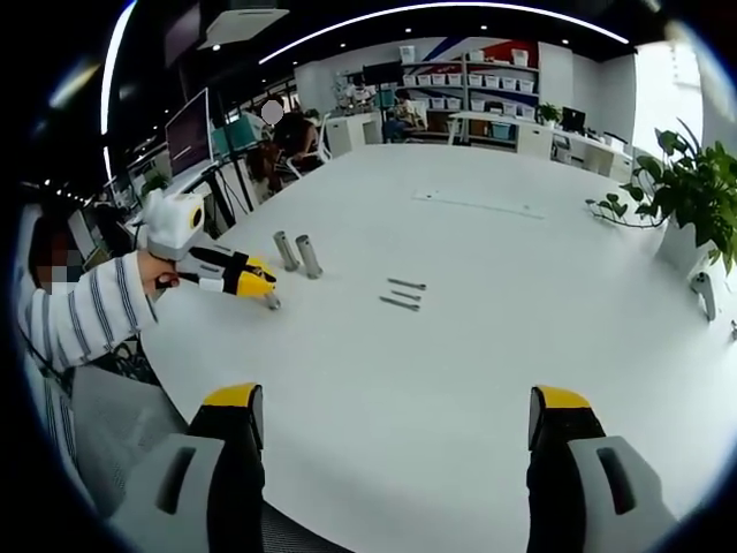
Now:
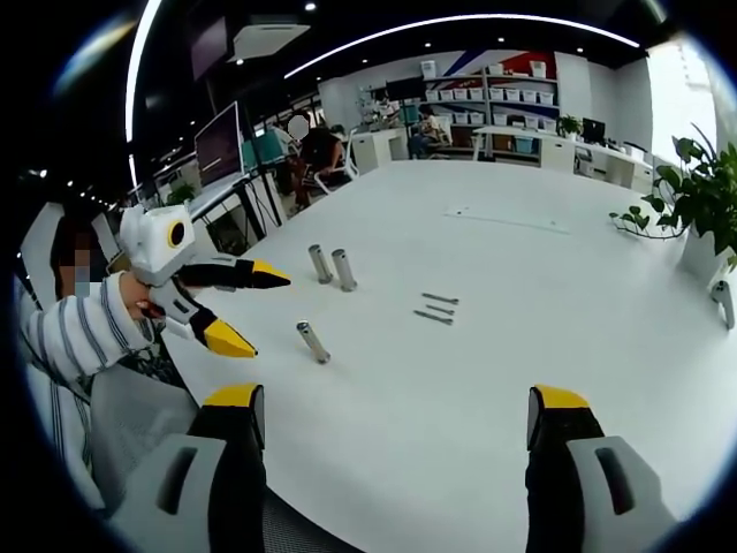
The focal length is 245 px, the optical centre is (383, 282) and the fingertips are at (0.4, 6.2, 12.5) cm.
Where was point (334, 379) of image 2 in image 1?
[303, 369]
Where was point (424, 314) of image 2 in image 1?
[389, 301]
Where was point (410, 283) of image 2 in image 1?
[377, 269]
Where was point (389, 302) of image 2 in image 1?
[356, 289]
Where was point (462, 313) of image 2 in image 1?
[429, 299]
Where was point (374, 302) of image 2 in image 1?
[341, 289]
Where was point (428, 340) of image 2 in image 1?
[395, 328]
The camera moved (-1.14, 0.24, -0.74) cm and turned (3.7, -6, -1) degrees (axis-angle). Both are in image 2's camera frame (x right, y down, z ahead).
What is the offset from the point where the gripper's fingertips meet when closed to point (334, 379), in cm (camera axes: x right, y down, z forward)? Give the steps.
In image 1: (303, 369)
Lens distortion: small
Corrected for the turn = (303, 369) rotated by (-3.7, 6, 1) degrees = (327, 383)
Shift in x = 327 - 334 = -7 px, too small to triangulate
Depth ≈ 25.7 cm
Right of the camera ≈ -5.5 cm
Down from the camera ≈ 11.0 cm
Offset = (right, down, depth) - fingertips = (-5.5, 11.0, 25.7) - (0.4, 6.2, 12.5) = (-5.9, 4.8, 13.2) cm
Is that point where the fingertips would close? no
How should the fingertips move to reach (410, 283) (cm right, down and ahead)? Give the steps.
In image 1: (377, 269)
Lens distortion: small
Corrected for the turn = (377, 269) rotated by (-3.7, 6, 1) degrees = (403, 285)
Shift in x = 403 - 410 = -7 px, too small to triangulate
Depth ≈ 36.5 cm
Right of the camera ≈ 4.1 cm
Down from the camera ≈ 0.3 cm
Offset = (right, down, depth) - fingertips = (4.1, 0.3, 36.5) - (0.4, 6.2, 12.5) = (3.7, -5.9, 24.0) cm
Is that point where the fingertips would close? no
